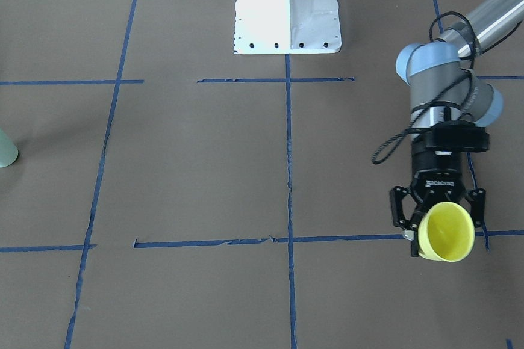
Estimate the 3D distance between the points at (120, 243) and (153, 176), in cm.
15.4
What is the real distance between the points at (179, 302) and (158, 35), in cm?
66.0
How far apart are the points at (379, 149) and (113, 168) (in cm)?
57.5
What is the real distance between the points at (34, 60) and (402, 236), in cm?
94.5
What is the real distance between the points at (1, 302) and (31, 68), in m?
0.544
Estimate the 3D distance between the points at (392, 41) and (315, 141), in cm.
36.3
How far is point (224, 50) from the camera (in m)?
1.023
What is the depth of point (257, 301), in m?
0.782
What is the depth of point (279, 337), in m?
0.760
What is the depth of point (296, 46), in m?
1.015
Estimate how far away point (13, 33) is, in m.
1.019
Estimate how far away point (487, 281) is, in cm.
81.7
